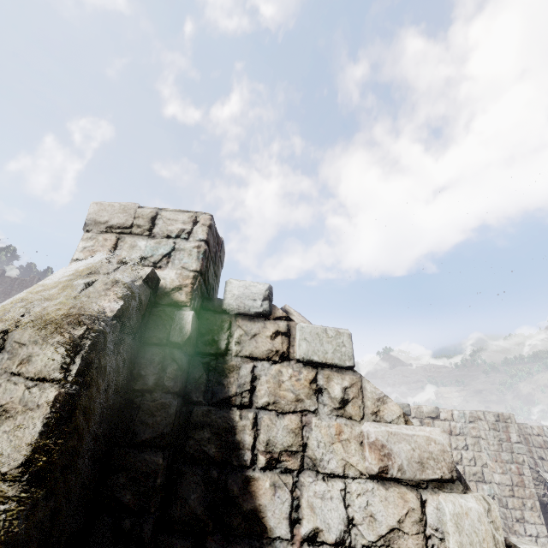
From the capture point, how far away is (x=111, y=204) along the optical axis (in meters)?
2.99

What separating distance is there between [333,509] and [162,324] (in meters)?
1.97

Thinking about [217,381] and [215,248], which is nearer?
[217,381]

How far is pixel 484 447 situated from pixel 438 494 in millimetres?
11628

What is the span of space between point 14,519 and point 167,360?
1.16 m

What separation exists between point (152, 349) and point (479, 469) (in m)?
13.3

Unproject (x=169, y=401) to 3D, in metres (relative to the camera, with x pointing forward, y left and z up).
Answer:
(2.09, 0.79, -0.97)

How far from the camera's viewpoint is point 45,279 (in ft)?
5.97

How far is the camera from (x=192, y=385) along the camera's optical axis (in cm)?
241

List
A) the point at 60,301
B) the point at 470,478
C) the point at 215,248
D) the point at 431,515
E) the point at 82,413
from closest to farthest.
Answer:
the point at 82,413, the point at 60,301, the point at 431,515, the point at 215,248, the point at 470,478

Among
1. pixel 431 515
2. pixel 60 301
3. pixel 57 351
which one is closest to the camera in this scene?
pixel 57 351

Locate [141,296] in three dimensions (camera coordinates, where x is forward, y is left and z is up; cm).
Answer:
(217, 105, -18)

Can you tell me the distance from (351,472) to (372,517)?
0.31 metres

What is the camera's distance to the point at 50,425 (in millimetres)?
1311

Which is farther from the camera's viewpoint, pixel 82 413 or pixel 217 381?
pixel 217 381

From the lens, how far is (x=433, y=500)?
215 cm

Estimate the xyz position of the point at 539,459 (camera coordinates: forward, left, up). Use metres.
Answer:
(12.55, -12.14, -8.49)

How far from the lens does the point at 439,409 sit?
10.9 meters

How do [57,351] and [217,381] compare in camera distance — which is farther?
[217,381]

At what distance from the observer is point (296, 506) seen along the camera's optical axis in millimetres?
2062

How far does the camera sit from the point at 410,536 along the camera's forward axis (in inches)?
80.4

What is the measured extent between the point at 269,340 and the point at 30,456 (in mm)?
1746

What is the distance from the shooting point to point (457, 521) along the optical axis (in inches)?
80.6
